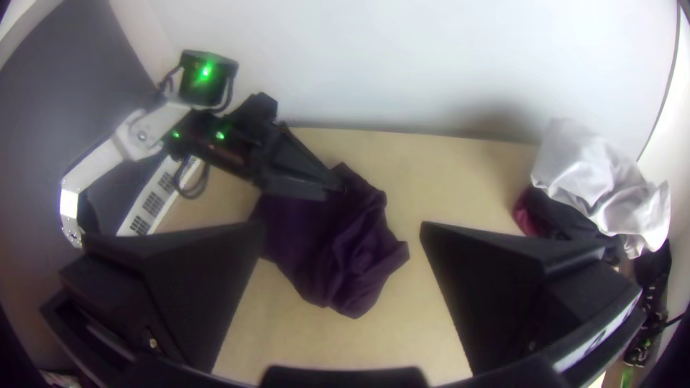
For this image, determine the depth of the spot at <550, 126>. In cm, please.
34.4 cm
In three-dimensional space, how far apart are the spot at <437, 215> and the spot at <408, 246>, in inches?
3.2 in
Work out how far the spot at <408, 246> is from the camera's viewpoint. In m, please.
0.408 m
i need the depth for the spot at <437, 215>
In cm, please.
42.9 cm
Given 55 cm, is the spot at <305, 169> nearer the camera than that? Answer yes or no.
yes
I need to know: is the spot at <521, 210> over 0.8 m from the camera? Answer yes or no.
no
